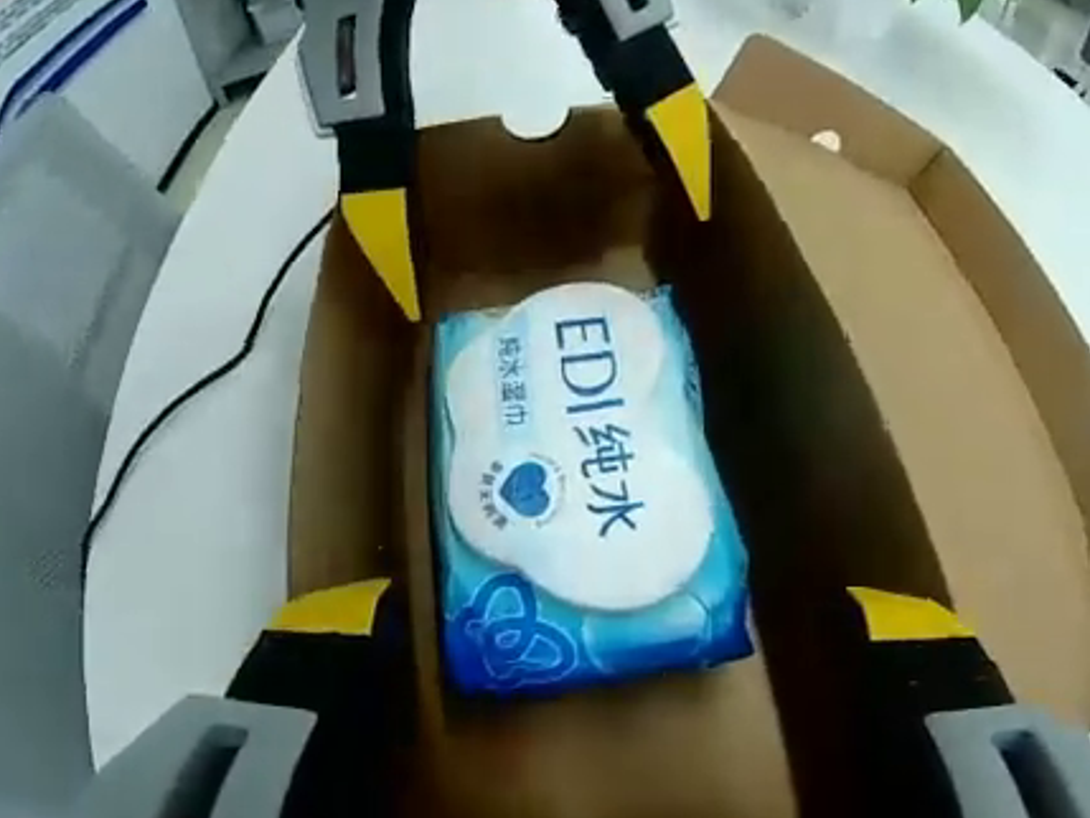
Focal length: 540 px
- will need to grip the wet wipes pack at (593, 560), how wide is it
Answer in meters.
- 0.082 m
